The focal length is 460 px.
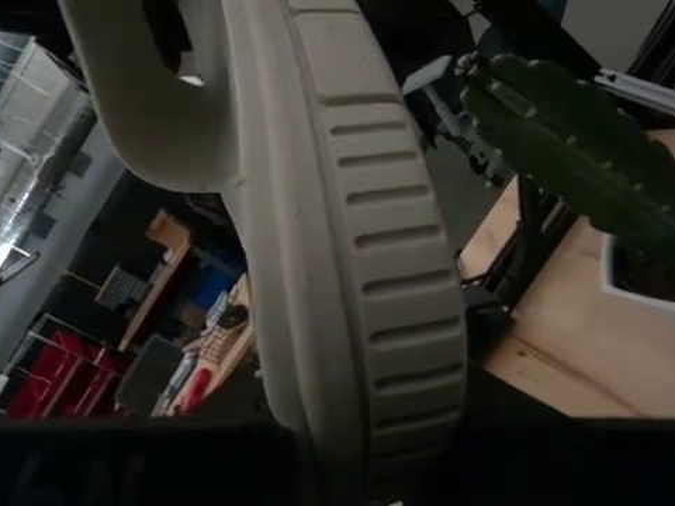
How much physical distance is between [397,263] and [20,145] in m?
5.735

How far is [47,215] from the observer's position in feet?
15.420

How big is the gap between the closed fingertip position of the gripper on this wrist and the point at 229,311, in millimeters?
2088

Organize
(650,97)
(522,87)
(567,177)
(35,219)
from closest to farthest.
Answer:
1. (522,87)
2. (567,177)
3. (650,97)
4. (35,219)

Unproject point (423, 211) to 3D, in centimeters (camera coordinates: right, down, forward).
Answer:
(1.1, -0.5, 6.1)

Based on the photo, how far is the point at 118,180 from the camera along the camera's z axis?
16.092ft

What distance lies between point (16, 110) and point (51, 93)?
0.397 meters

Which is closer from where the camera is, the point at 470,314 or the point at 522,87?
the point at 522,87

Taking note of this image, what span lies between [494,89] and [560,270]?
420 millimetres

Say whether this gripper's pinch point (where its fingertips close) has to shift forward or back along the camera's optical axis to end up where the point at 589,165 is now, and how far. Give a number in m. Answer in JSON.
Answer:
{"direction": "forward", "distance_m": 0.199}

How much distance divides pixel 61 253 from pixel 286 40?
5.576 metres

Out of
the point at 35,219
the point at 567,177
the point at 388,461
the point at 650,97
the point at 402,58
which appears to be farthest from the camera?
the point at 35,219

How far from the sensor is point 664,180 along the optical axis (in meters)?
0.320

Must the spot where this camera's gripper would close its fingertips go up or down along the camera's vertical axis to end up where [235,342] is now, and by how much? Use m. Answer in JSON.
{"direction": "down", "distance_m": 0.382}

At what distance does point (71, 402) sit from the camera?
475.2 centimetres

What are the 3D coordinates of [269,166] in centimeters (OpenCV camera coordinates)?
(-0.9, -1.2, 6.0)

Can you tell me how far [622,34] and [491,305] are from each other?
0.524m

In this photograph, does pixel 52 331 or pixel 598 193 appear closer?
pixel 598 193

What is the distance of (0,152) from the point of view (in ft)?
14.771

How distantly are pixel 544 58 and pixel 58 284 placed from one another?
210.81 inches

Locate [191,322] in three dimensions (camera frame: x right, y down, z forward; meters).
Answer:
(-1.551, 0.740, 4.739)

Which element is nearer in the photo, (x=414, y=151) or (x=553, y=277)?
(x=414, y=151)

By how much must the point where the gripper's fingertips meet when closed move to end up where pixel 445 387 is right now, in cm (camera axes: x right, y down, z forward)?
(1.1, -0.3, -5.1)

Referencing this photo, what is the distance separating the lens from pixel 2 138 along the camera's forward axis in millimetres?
4498

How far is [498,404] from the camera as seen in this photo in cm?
6.4

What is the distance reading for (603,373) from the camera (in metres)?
0.512

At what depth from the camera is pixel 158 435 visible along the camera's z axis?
3.4 centimetres
